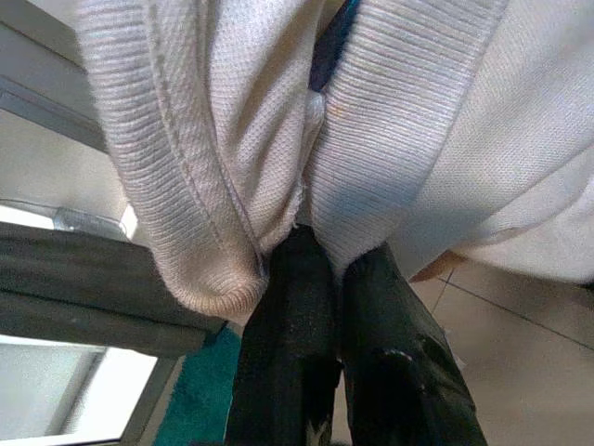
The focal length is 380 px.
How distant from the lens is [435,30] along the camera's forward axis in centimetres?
6.1

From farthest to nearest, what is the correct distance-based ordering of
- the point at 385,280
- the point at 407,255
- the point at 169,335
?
1. the point at 169,335
2. the point at 407,255
3. the point at 385,280

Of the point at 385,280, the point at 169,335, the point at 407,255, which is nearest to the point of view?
the point at 385,280

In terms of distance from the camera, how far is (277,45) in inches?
2.23

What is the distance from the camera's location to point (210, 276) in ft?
0.26

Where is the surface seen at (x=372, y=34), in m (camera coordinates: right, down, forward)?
(0.011, -0.030, 0.060)

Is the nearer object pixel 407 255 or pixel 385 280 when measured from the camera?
pixel 385 280

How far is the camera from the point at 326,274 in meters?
0.07

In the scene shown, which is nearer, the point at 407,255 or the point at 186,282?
the point at 186,282

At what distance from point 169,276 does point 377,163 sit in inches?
1.83

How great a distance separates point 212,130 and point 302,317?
0.112 ft

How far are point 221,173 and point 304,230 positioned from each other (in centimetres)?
2.2

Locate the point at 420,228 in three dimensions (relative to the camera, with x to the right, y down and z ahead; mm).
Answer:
(29, 1, 91)

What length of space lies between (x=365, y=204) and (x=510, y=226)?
61 mm

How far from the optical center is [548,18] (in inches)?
2.69

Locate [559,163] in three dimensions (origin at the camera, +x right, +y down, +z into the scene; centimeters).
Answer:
(6.2, -1.4, 8.9)

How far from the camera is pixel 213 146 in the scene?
0.06m

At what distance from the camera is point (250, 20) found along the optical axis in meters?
0.06

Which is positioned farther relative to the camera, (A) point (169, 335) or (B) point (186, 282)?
(A) point (169, 335)

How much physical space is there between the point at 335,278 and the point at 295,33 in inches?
1.71

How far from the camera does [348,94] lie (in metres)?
0.07

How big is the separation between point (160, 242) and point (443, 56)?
0.06 meters

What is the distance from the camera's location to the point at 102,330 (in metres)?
0.86
